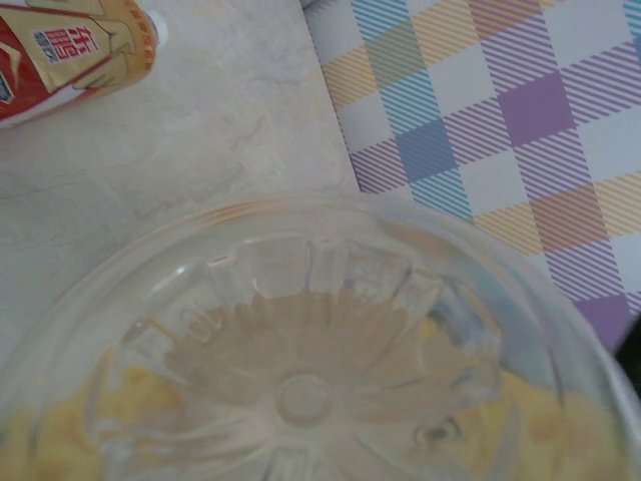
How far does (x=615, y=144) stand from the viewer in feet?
1.83

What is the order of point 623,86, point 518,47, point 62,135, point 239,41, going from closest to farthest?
point 62,135
point 239,41
point 623,86
point 518,47

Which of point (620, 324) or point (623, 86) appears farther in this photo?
point (620, 324)

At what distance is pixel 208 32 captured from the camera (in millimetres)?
438

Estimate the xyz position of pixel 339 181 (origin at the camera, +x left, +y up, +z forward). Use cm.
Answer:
(-3.9, 9.6, 63.4)

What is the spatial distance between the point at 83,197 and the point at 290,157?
11.65 inches

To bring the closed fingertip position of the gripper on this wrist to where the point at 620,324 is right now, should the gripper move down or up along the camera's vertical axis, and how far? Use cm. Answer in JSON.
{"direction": "down", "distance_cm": 9.1}

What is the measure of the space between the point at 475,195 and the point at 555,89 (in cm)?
19.1

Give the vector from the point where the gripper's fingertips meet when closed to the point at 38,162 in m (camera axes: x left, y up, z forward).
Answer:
(0.177, 0.085, 0.155)

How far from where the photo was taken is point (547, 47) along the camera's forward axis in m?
0.57

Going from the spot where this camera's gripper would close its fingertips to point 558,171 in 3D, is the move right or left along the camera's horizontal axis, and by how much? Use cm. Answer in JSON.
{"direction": "right", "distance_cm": 37.3}

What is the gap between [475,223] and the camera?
2.187ft

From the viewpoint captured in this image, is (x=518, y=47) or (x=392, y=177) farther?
(x=392, y=177)

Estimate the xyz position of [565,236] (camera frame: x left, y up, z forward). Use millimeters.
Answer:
(-392, 8, 610)

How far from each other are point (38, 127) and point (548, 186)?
2.128ft

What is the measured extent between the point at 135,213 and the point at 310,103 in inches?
15.60

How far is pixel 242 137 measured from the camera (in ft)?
1.45

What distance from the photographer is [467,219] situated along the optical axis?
0.67 m

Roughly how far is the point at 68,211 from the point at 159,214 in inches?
2.82

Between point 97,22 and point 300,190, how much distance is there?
0.32 m

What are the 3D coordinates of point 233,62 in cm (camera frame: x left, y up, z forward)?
(9.6, 21.3, 46.4)

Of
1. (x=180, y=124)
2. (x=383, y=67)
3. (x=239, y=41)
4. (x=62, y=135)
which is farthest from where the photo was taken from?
(x=383, y=67)

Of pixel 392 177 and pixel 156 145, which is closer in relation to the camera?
pixel 156 145

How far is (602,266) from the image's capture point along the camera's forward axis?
593 mm

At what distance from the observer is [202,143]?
384 mm

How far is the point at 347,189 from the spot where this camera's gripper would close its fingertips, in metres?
0.57

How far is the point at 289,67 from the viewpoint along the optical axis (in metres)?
0.59
